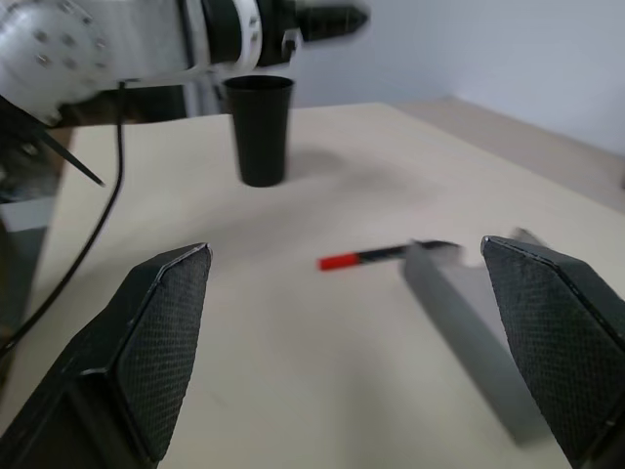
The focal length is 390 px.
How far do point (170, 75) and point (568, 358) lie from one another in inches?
10.17

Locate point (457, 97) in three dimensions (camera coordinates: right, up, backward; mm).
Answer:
(325, 296, -831)

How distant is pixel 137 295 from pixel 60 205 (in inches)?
16.26

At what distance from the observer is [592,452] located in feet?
0.204

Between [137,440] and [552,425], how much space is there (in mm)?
74

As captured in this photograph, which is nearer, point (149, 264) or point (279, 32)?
point (149, 264)

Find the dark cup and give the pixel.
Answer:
(258, 127)

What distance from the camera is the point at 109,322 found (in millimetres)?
62

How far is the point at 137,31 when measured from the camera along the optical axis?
0.714 ft

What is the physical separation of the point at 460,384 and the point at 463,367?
1.4cm

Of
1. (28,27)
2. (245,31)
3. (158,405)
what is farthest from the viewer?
(245,31)

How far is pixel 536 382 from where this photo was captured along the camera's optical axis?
0.076 metres

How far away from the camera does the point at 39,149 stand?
23.7 cm

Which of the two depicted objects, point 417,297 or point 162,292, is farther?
point 417,297

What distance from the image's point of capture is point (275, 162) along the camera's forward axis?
45.7cm

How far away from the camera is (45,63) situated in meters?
0.201

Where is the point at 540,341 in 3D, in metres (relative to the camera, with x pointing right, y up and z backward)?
(0.046, -0.021, -0.075)

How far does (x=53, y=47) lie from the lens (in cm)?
19.9
